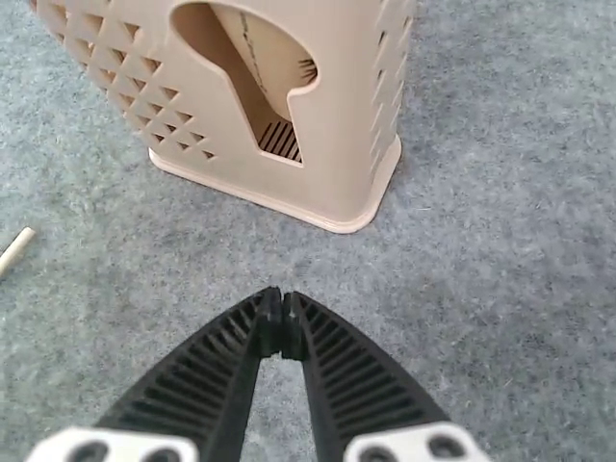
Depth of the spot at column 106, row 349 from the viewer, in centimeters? The estimated depth of the spot at column 106, row 349 from the camera is 21.9 cm.
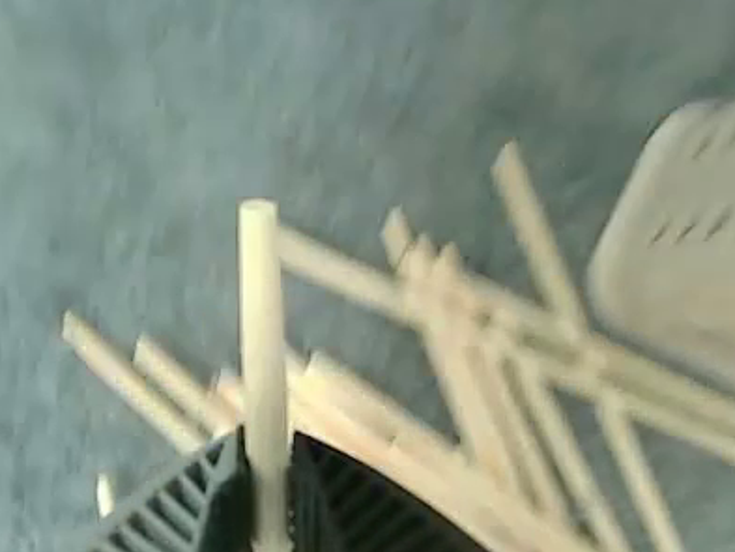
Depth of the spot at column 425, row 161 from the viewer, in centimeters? The estimated depth of the spot at column 425, row 161 from the camera is 26.8 cm.
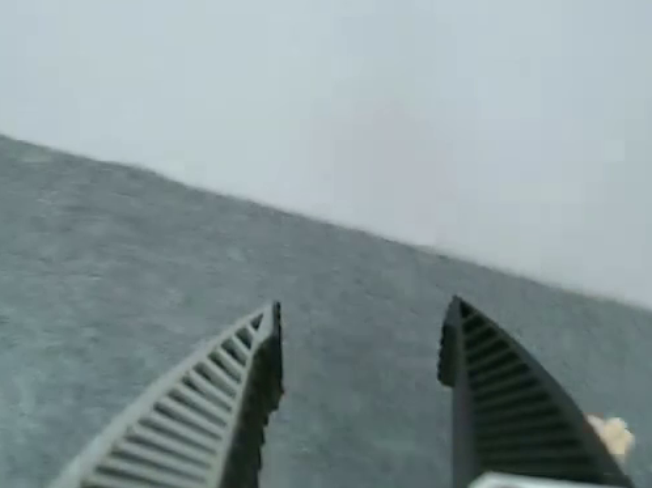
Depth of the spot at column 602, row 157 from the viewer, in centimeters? The estimated depth of the spot at column 602, row 157 from the camera is 39.2 cm.
